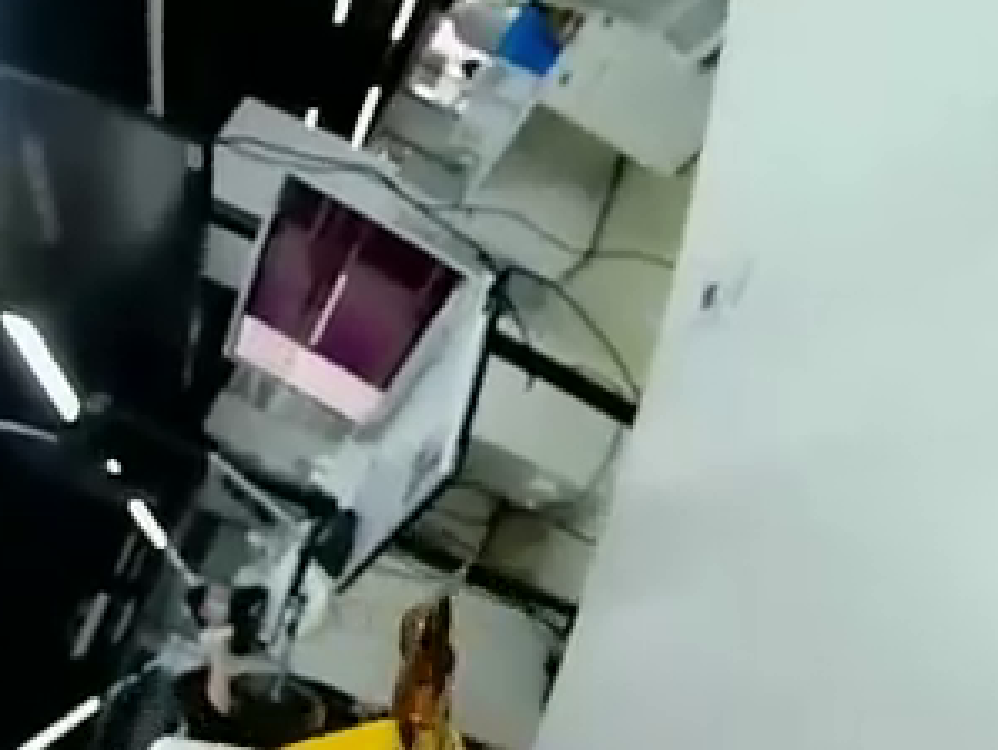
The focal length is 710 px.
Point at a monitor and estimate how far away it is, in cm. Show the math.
Pixel: (346, 292)
Opposite edges: (255, 259), (417, 348)
Span in the image = √((417 − 255)² + (348 − 259)²) = 185 px
True span ≈ 21.5 cm
Depth = focal length × true span / span in the image = 710 × 21.5 / 185 = 82.5 cm
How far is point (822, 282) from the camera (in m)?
0.378
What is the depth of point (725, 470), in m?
0.407
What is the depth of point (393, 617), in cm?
179.7
